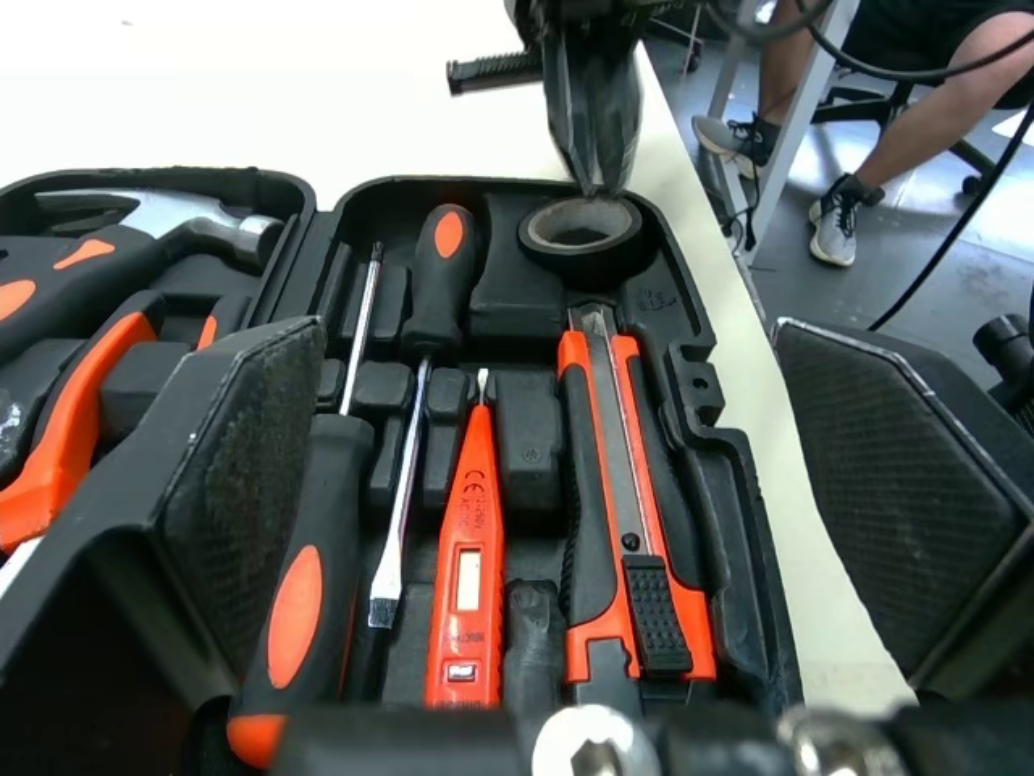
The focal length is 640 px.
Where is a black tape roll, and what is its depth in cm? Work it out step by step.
Pixel: (632, 257)
Edge pixels: (532, 259), (642, 226)
Size in the image = √((642 − 532)² + (259 − 226)²) = 115 px
Real size ≈ 4.8 cm
Depth = focal length × real size ÷ size in the image = 640 × 4.8 ÷ 115 = 26.7 cm
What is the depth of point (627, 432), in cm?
19.3
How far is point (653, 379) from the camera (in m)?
0.213
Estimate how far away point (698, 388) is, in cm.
20.8
